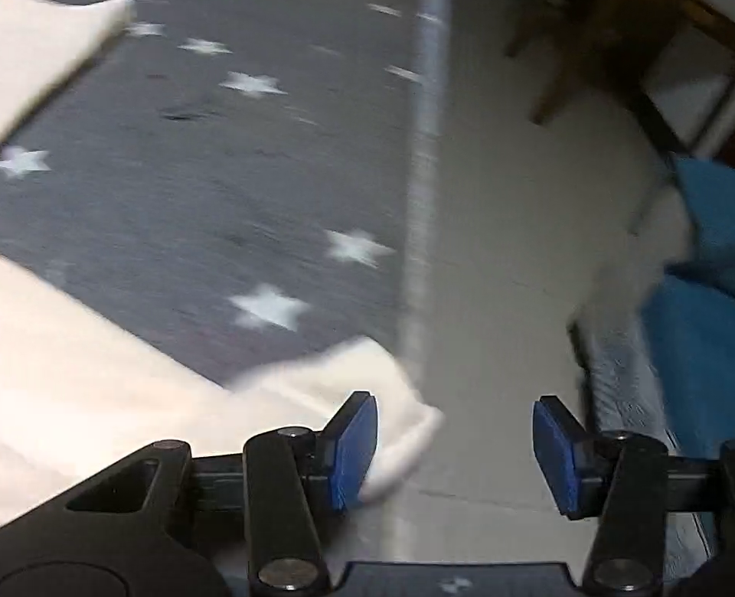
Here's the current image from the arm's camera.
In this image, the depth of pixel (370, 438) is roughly 128 mm.
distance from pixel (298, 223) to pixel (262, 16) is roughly 230 mm
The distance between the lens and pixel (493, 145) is 1857 mm.
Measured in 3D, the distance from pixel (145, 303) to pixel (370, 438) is 103 mm.
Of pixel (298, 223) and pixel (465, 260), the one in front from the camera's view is pixel (298, 223).
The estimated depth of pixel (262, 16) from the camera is 381 mm.
